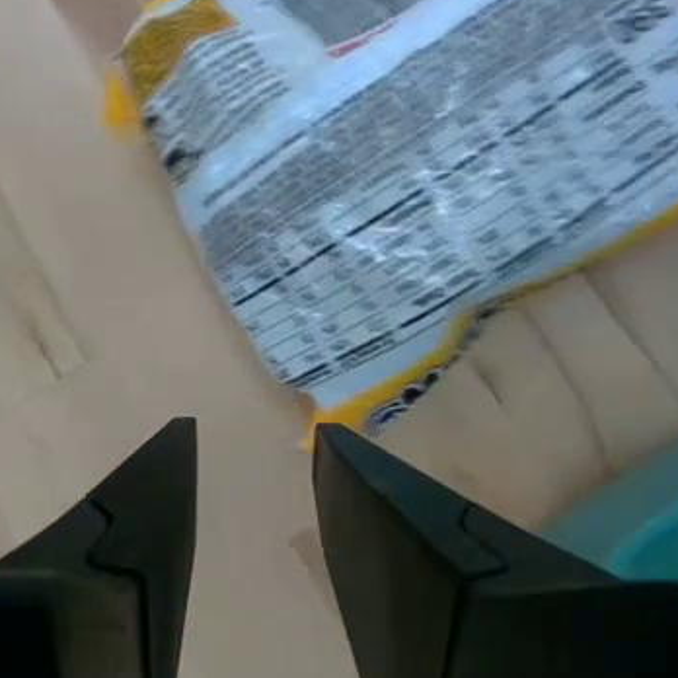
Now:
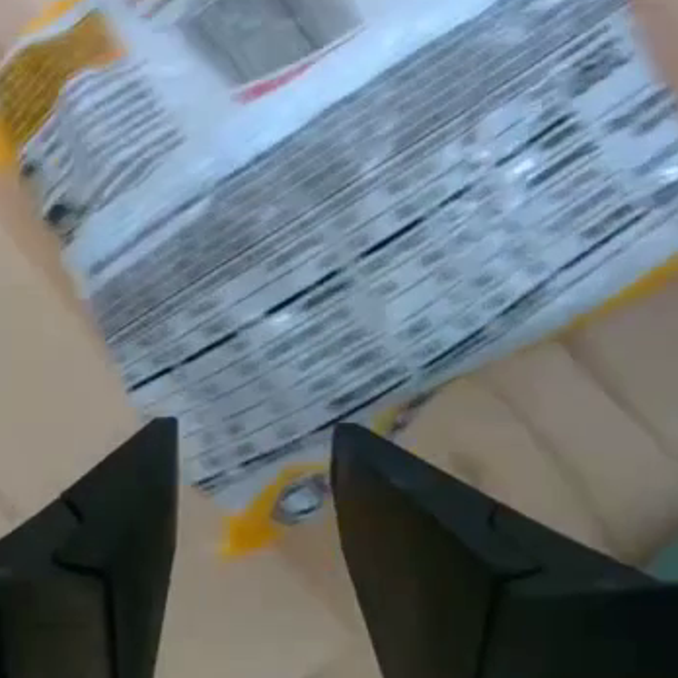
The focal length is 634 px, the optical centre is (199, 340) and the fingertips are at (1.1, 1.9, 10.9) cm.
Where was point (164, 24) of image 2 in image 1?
out of view
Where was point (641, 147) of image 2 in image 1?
out of view
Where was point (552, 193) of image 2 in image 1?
[608, 124]
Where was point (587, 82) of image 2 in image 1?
[637, 32]
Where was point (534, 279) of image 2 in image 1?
[594, 197]
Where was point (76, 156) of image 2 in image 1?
[194, 107]
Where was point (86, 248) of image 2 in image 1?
[200, 184]
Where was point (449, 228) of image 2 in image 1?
[515, 154]
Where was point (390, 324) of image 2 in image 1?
[464, 234]
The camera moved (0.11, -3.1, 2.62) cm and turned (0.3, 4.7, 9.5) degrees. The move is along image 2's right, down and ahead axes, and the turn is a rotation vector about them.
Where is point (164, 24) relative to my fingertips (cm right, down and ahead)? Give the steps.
Same point in image 1: out of view, so can't triangulate
Depth by eye ~ 12.1 cm
Right of the camera = (x - centre x) * depth / focal length = (164 - 199) * 12.1 / 634 = -0.7 cm
Down from the camera = (y - centre y) * depth / focal length = (24 - 340) * 12.1 / 634 = -6.0 cm
From the fingertips = (right, down, depth) - fingertips = (-0.7, -6.0, 12.1) - (1.1, 1.9, 10.9) = (-1.8, -7.9, 1.2) cm
Is that point where the fingertips would close? no
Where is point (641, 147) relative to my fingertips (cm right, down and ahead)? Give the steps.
Same point in image 1: out of view, so can't triangulate
Depth by eye ~ 11.0 cm
Right of the camera = (x - centre x) * depth / focal length = (641 - 199) * 11.0 / 634 = 7.7 cm
Down from the camera = (y - centre y) * depth / focal length = (147 - 340) * 11.0 / 634 = -3.3 cm
From the fingertips = (right, down, depth) - fingertips = (7.7, -3.3, 11.0) - (1.1, 1.9, 10.9) = (6.6, -5.2, 0.1) cm
Is that point where the fingertips would close? no
